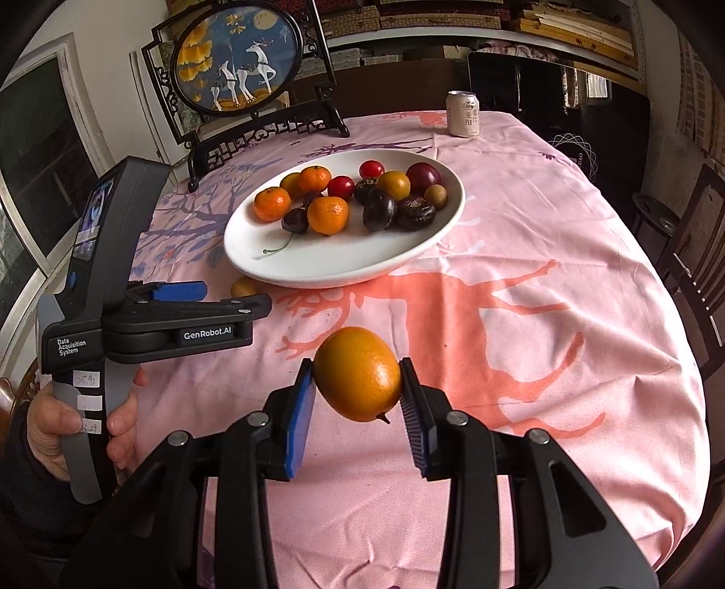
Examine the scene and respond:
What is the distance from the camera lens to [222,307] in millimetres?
143

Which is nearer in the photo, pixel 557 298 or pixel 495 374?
pixel 495 374

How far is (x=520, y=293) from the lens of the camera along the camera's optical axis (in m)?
0.188

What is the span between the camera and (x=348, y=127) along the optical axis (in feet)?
1.913

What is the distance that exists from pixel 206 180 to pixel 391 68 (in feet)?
3.062

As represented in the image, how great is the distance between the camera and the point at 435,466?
6.4 centimetres

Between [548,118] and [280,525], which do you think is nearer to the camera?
[280,525]

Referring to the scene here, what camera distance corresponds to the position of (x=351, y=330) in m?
0.113

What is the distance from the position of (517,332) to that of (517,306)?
23 mm

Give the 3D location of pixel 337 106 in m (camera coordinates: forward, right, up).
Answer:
(1.076, -0.096, 0.874)

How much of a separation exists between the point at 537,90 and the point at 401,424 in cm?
290.2

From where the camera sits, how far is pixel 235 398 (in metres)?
0.177

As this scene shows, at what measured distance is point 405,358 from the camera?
0.380 ft

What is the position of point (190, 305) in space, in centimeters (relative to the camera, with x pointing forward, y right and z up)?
(13.0, -9.0, -0.5)

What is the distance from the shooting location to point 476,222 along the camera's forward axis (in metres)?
0.253

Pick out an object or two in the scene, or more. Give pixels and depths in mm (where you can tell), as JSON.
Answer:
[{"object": "drink can", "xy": [462, 113], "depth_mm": 404}, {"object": "orange-yellow fruit", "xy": [357, 373], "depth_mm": 101}, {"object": "black stand", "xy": [236, 68]}]

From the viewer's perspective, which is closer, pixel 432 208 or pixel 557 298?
pixel 557 298

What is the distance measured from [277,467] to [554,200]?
1.165 feet
